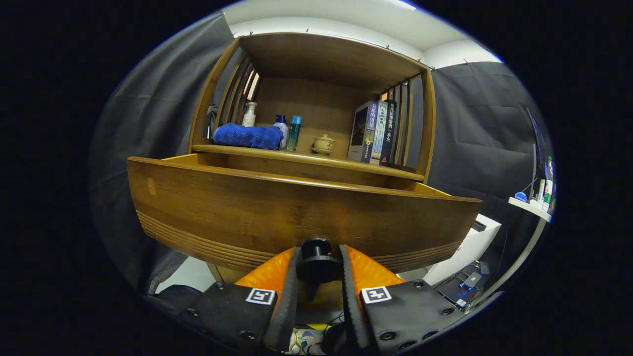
Along the optical axis, the small lidded ceramic jar at (323,144) is offset behind the wooden drawer at (277,207) by 47 centimetres.
Of the folded blue towel at (247,136) and the white pump bottle at (249,114), nearest the camera position is the folded blue towel.
Measured in 3D, the distance from the surface at (450,174) to the slim teal bottle at (294,132) is 125 centimetres.
The picture puts the slim teal bottle at (294,132) at a depth of 60 centimetres.
